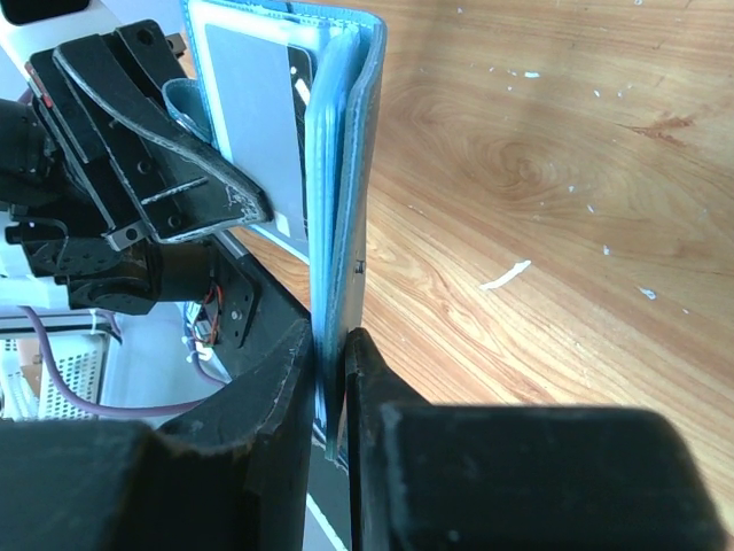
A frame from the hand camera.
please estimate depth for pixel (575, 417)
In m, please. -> 0.034 metres
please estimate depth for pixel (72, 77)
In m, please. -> 0.211 metres
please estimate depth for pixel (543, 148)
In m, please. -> 0.254 metres
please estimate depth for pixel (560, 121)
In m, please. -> 0.247 metres
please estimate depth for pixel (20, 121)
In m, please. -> 0.269 metres
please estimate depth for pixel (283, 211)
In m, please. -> 0.198 metres
